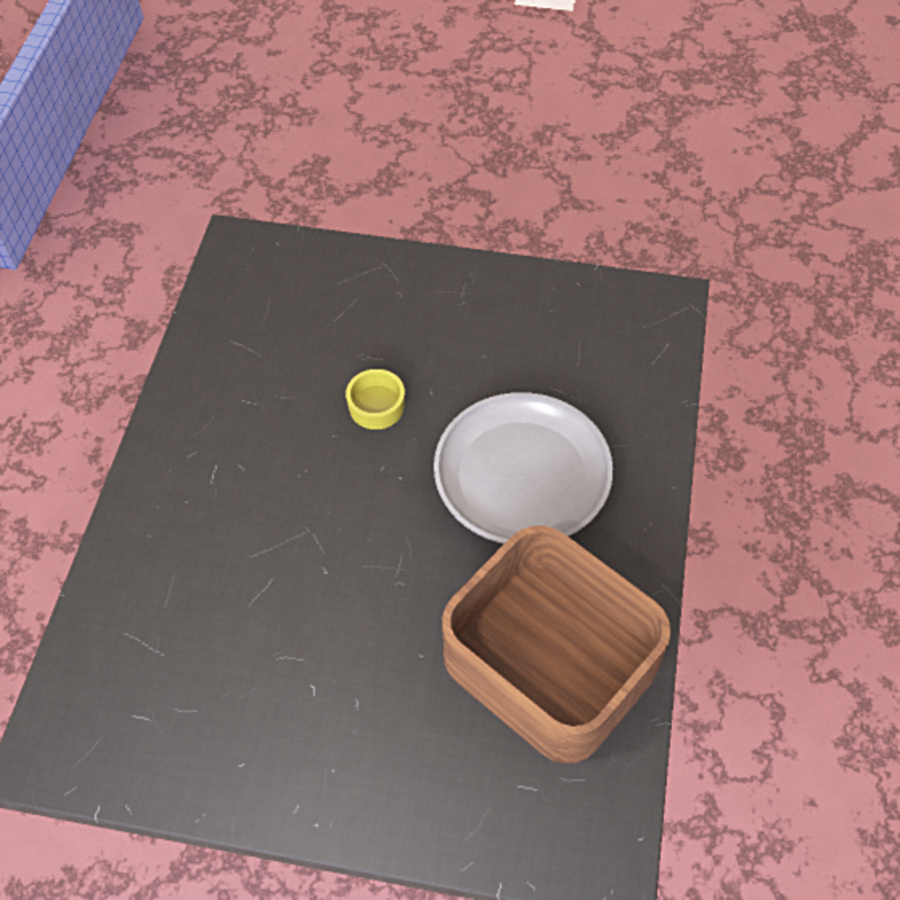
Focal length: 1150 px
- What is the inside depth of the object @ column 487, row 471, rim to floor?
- 0.7 inches
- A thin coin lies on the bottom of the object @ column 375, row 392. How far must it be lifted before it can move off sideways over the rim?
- 0.9 inches
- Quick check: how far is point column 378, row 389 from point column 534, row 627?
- 12.8 inches
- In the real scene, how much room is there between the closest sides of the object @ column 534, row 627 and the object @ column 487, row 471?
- 0.3 inches
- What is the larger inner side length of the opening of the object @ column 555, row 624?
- 6.3 inches
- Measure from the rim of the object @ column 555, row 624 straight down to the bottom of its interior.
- 2.9 inches
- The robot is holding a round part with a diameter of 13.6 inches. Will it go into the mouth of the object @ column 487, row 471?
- Nope
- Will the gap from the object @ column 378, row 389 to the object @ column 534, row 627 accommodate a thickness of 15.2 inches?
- Nope
